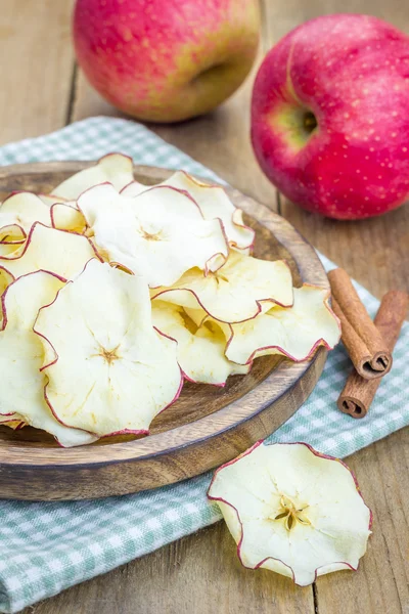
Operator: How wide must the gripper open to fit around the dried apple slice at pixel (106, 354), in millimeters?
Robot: The real-world width of the dried apple slice at pixel (106, 354) is close to 64 mm.
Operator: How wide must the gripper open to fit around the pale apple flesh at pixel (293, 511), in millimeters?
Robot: The real-world width of the pale apple flesh at pixel (293, 511) is close to 62 mm.
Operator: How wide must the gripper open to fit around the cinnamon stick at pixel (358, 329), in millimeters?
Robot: The real-world width of the cinnamon stick at pixel (358, 329) is close to 15 mm.
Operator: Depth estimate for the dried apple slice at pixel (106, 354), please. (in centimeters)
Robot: Along the camera's viewing axis, the dried apple slice at pixel (106, 354) is 45.7 cm out.
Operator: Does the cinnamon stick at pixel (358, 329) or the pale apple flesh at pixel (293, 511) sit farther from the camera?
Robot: Between the cinnamon stick at pixel (358, 329) and the pale apple flesh at pixel (293, 511), the one lying at greater depth is the cinnamon stick.
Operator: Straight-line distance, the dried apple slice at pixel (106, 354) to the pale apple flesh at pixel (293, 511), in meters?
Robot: Between the dried apple slice at pixel (106, 354) and the pale apple flesh at pixel (293, 511), the distance is 0.091 m.
